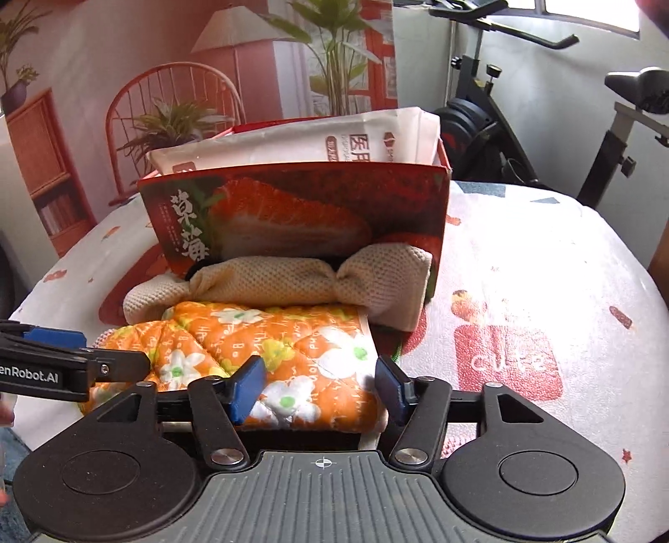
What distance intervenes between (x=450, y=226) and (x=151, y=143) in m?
0.816

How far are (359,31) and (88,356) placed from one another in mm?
1017

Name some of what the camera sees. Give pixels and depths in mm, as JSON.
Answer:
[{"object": "exercise bike", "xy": [496, 115], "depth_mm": 774}, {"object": "beige knitted roll", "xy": [293, 280], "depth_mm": 233}, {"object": "red strawberry box", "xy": [301, 217], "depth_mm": 258}, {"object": "white plastic pack", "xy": [310, 142], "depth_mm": 240}, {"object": "orange flowered quilted cloth", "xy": [268, 347], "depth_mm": 157}, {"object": "white printed tablecloth", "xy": [544, 293], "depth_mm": 267}]

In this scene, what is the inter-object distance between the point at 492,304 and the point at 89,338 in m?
0.438

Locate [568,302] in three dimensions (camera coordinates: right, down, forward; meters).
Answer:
(0.262, 0.011, 0.250)

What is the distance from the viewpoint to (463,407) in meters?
0.084

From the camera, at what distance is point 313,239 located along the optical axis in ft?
0.885

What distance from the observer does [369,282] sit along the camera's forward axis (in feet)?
0.720

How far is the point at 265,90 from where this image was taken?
29.47 inches

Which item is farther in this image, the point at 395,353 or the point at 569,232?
the point at 569,232

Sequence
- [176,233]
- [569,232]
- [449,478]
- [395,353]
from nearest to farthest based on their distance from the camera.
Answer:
[449,478]
[395,353]
[176,233]
[569,232]

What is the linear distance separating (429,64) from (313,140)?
1.335 m

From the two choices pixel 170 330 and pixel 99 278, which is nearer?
pixel 170 330

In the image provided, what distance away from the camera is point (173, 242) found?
32.3 centimetres

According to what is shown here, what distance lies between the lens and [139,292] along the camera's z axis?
251mm

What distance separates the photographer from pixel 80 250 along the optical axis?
0.472m

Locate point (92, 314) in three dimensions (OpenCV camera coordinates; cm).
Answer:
(-29.3, 2.9, 32.5)

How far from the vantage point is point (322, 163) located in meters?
0.221
